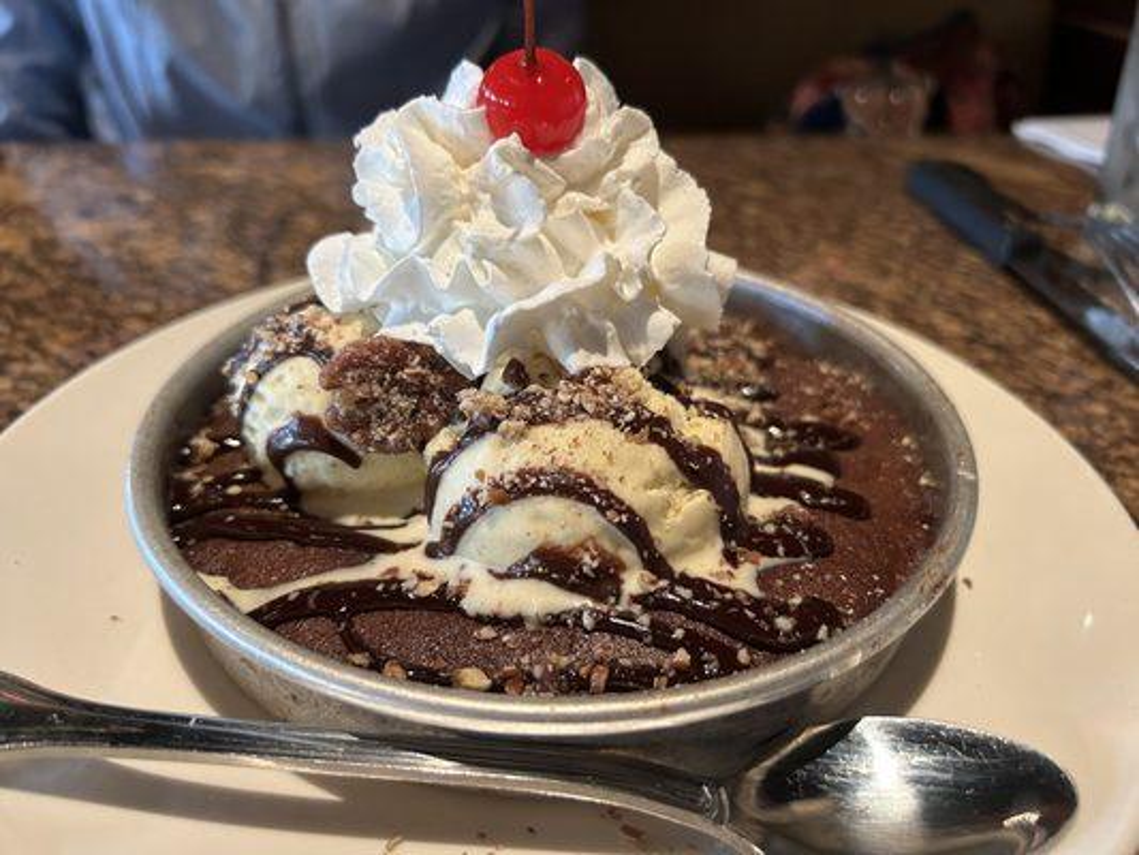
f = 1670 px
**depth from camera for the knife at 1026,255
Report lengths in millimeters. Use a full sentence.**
From the viewpoint of this photo, the knife at 1026,255 is 505 mm away.

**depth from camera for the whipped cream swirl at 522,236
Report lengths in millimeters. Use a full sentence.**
From the viewpoint of this photo, the whipped cream swirl at 522,236 is 330 mm away.

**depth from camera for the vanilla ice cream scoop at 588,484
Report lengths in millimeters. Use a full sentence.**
From the viewpoint of this photo, the vanilla ice cream scoop at 588,484 is 310 mm away.

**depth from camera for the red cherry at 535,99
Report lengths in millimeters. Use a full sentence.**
From the viewpoint of this photo, the red cherry at 535,99 is 330 mm away.

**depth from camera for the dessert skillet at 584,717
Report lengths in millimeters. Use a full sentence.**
From the viewpoint of this photo, the dessert skillet at 584,717 is 280 mm away.

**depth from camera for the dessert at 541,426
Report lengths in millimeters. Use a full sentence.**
From the viewpoint of this photo, the dessert at 541,426 is 315 mm away.

